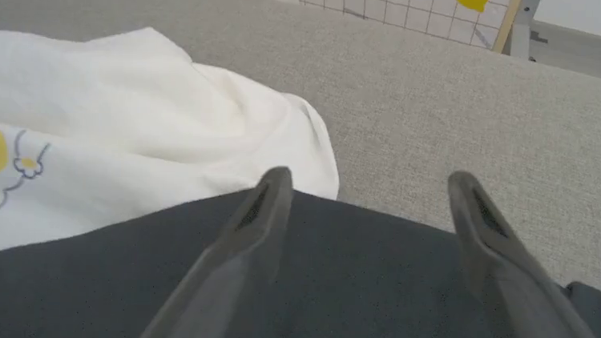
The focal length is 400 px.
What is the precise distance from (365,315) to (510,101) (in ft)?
0.628

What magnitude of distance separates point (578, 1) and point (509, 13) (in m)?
0.226

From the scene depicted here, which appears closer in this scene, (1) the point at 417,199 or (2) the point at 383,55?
(1) the point at 417,199

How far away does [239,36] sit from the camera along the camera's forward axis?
316 mm

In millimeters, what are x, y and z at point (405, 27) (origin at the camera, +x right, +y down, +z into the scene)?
(220, -297, 795)

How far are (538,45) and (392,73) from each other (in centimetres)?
76.9

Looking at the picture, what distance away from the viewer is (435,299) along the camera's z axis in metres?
0.174

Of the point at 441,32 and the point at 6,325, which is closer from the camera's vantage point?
the point at 6,325

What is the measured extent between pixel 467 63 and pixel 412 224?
177 mm

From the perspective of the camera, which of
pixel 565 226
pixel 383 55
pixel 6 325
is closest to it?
pixel 6 325

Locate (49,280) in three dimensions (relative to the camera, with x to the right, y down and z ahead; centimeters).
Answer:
(-10.4, 4.6, 18.0)

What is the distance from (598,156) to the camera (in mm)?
233

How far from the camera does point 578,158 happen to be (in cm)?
23.1

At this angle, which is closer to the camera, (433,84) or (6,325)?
(6,325)

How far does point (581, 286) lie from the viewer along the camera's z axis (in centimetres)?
17.4

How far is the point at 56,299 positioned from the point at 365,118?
7.17 inches

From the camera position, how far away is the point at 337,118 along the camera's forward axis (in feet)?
0.829

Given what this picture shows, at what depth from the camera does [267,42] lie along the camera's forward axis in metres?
0.311

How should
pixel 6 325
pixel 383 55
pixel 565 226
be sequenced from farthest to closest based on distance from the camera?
pixel 383 55, pixel 565 226, pixel 6 325

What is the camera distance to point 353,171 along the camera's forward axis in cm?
22.6

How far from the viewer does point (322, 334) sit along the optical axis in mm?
170

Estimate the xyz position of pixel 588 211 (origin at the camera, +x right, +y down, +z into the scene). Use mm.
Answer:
(164, 25, 207)

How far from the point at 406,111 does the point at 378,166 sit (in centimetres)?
5.3
